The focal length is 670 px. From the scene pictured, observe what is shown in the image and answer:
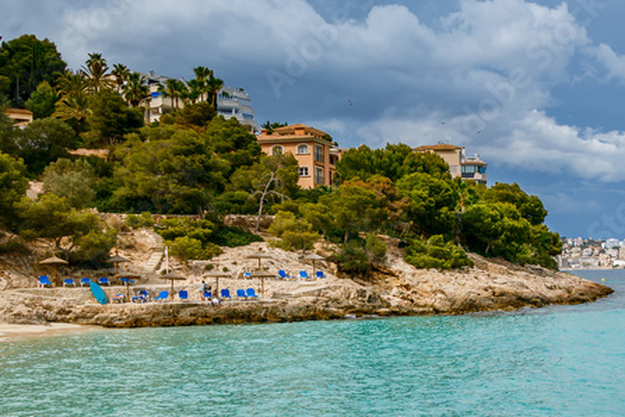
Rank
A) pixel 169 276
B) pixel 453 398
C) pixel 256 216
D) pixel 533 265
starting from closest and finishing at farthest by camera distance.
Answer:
pixel 453 398 → pixel 169 276 → pixel 256 216 → pixel 533 265

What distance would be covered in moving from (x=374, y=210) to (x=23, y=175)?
82.9 ft

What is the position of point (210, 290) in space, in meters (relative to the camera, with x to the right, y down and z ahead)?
(-6.48, 5.58, 45.61)

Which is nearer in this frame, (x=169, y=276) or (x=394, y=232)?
(x=169, y=276)

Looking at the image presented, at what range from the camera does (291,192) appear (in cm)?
6720

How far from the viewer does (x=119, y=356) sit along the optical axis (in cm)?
2789

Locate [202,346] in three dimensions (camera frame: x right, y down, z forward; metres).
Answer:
(-4.86, 6.35, 31.07)

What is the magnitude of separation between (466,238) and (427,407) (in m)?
53.6

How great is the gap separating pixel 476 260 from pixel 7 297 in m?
39.9

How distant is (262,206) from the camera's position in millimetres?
59709

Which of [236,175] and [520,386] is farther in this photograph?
[236,175]

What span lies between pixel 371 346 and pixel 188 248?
75.7 ft

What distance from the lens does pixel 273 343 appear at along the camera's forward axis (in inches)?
1251

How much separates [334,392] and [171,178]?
146 feet

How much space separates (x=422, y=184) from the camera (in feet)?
208

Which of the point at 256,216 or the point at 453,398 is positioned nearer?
the point at 453,398

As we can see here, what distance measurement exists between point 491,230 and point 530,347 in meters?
40.2

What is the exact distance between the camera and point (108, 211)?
60104mm

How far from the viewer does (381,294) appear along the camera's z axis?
5014cm

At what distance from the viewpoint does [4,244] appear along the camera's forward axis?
48.2 meters

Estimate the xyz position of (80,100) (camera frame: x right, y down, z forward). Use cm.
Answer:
(-2427, -1113, 7997)

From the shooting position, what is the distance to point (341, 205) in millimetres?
56021

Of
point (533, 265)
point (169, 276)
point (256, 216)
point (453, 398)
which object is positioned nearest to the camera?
point (453, 398)
